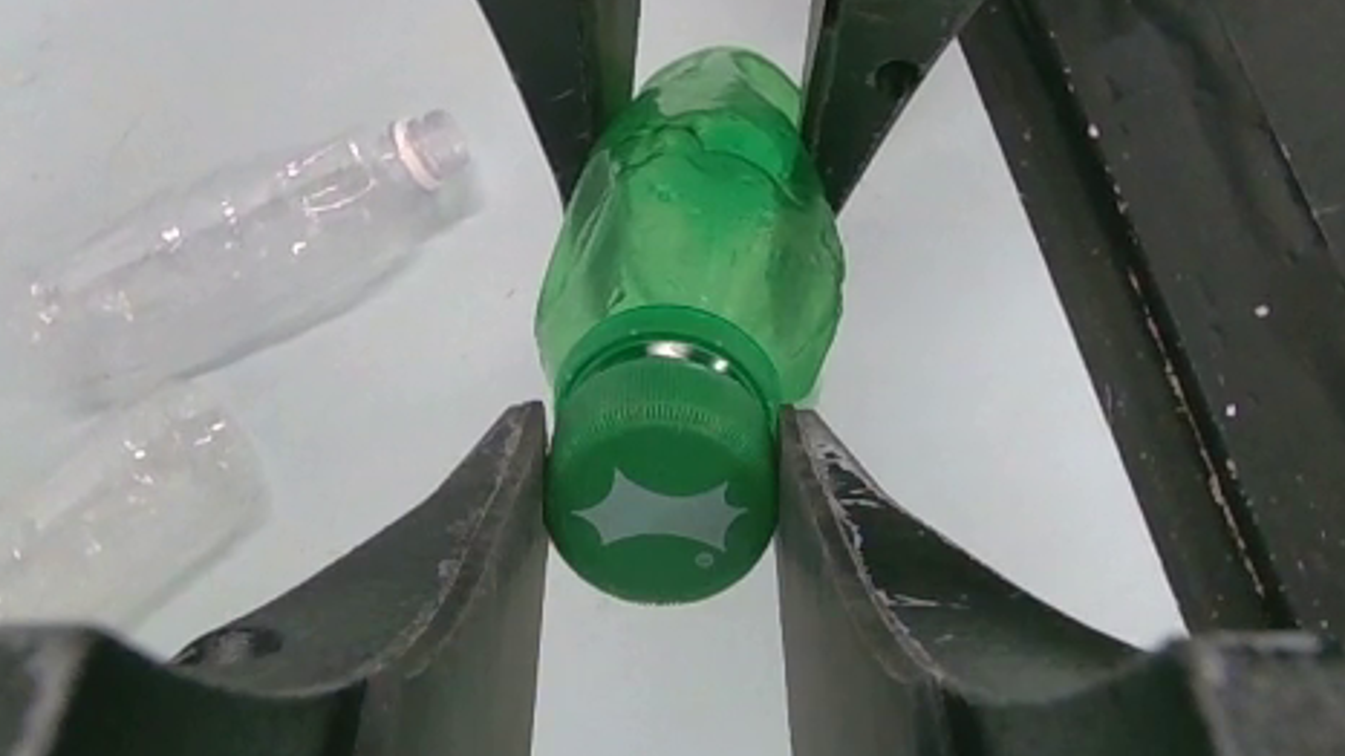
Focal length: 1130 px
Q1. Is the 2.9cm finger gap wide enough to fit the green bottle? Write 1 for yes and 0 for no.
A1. 0

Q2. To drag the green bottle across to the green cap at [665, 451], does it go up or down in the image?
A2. Down.

